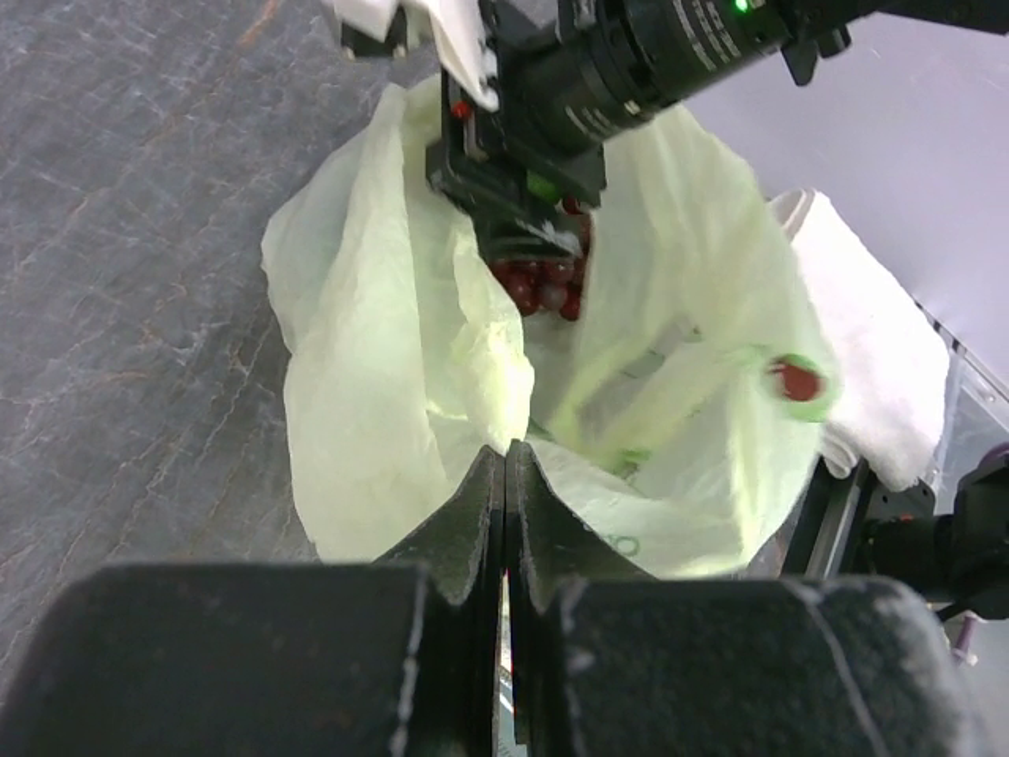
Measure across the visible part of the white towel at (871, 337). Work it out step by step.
Physical span ~ 23.5 cm
Edge pixels: (849, 228), (902, 489)
Span in pixels = sqrt((902 - 849)**2 + (489 - 228)**2) = 266 px
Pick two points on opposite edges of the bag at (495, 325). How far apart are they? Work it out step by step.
Physical span ~ 29.1 cm
Edge pixels: (277, 315), (824, 342)
Span in pixels = sqrt((824 - 277)**2 + (342 - 315)**2) = 548 px
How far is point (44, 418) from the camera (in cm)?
29.8
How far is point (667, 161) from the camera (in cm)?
34.0
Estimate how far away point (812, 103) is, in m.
0.567
